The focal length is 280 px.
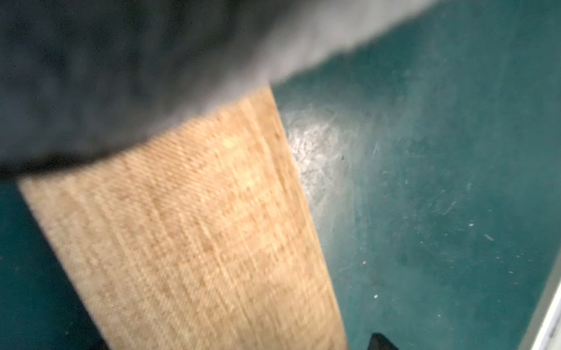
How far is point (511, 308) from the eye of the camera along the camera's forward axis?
7.64 inches

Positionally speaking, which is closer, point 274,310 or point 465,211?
point 274,310

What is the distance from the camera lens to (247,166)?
0.248 feet

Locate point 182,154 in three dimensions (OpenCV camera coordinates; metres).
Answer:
(-0.025, -0.005, 0.069)

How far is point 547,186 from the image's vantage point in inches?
7.26

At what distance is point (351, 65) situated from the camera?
0.116m

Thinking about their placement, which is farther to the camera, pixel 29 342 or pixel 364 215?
pixel 364 215

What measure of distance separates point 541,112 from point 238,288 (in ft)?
0.612

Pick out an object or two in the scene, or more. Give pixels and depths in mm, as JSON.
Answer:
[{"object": "case", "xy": [205, 255], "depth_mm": 74}]

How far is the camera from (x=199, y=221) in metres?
0.072

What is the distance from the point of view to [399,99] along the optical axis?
12.8cm

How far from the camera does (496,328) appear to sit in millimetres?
192

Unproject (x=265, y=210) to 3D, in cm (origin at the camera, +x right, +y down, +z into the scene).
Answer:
(-0.5, 0.9, 7.9)

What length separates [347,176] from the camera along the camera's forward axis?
0.410 feet

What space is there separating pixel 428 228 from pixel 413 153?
3.8cm

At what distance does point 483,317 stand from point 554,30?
0.495ft

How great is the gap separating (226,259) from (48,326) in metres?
0.070

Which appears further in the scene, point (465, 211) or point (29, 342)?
point (465, 211)
